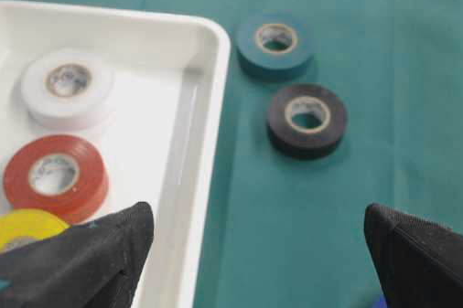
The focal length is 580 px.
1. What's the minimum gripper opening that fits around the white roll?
around 7.4 cm
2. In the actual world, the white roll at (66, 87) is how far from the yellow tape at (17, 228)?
around 14.5 cm
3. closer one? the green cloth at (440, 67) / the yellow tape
the yellow tape
